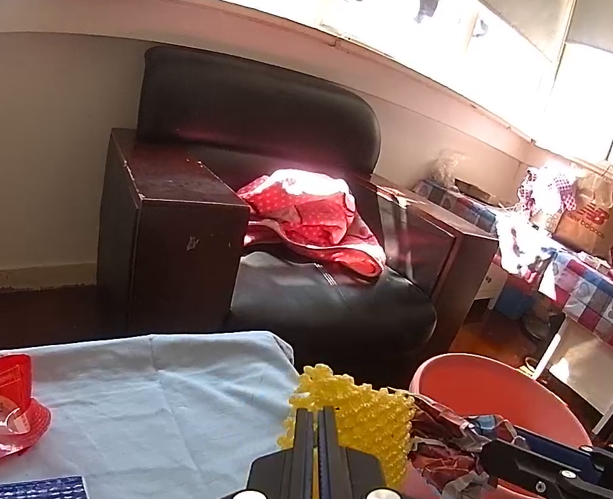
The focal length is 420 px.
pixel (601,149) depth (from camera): 189.0 cm
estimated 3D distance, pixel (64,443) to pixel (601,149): 256.9 cm
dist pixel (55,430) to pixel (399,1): 180.7 cm
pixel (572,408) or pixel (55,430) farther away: Pixel (572,408)
